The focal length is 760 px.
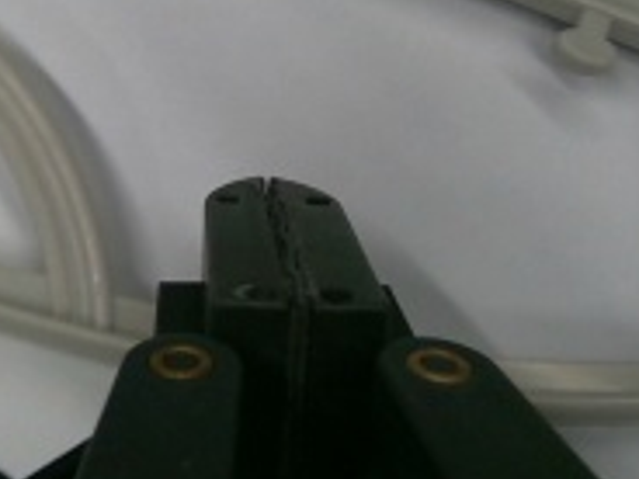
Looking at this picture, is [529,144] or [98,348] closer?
[98,348]

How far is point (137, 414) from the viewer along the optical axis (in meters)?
0.067

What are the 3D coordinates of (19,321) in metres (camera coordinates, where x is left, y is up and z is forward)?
(0.043, -0.012, 0.104)

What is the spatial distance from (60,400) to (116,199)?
37 mm

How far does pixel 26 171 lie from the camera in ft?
0.416

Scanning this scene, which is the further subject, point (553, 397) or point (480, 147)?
point (480, 147)

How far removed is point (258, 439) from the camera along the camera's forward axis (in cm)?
8.3

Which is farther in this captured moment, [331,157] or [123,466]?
[331,157]

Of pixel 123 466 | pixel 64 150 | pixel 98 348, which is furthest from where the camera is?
pixel 64 150

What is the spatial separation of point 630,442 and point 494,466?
0.060 m

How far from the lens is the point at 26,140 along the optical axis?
127 millimetres

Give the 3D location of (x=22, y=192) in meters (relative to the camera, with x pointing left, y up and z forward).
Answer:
(0.053, 0.008, 0.128)

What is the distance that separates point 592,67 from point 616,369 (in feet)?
0.197

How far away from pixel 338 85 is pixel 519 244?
0.042m

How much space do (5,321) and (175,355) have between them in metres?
0.042

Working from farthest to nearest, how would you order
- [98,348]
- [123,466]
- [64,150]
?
[64,150] > [98,348] > [123,466]

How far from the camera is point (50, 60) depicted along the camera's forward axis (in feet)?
0.441

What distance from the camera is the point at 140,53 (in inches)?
5.39

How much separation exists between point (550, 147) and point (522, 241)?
0.018 m

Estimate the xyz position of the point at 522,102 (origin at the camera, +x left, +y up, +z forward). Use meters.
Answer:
(-0.036, 0.025, 0.144)

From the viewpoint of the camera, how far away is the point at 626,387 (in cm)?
10.8

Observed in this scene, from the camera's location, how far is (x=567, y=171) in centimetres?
14.1

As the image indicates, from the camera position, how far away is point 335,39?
0.142 meters
